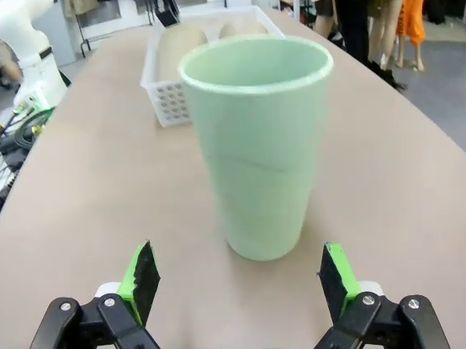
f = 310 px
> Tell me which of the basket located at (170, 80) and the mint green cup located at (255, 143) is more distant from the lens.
basket
